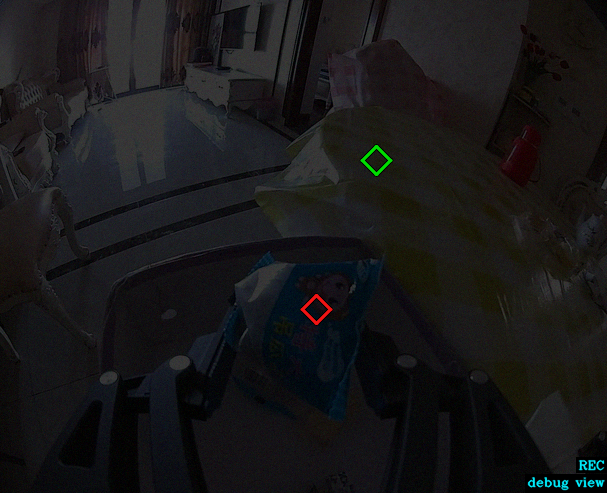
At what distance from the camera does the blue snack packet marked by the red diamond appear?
About 9.4 cm.
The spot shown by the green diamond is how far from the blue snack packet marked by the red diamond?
The distance is about 37.4 cm.
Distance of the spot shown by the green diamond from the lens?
Close to 40.5 cm.
